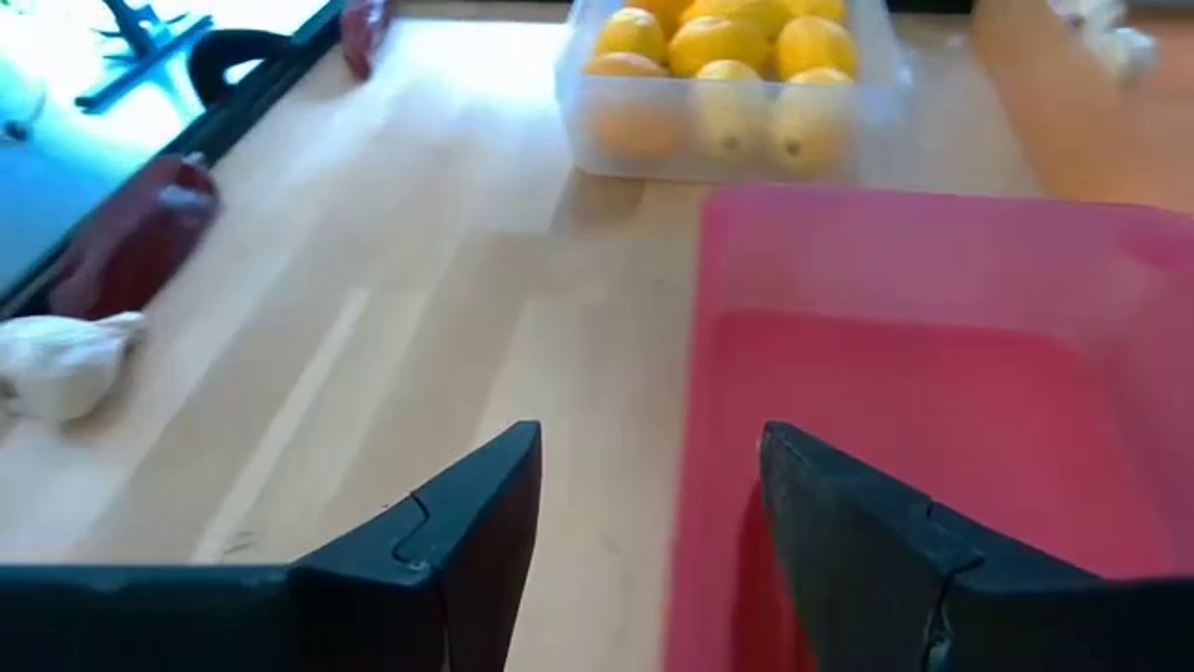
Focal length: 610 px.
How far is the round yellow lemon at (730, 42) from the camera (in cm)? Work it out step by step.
True span ≈ 6.5 cm
Opposite edges: (668, 48), (764, 40)
Apparent span = √((764 - 668)² + (48 - 40)²) = 96 px
Depth = focal length × true span / apparent span = 610 × 6.5 / 96 = 41.3 cm
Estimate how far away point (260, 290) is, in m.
0.322
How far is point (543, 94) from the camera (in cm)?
43.8
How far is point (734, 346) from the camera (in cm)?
28.3
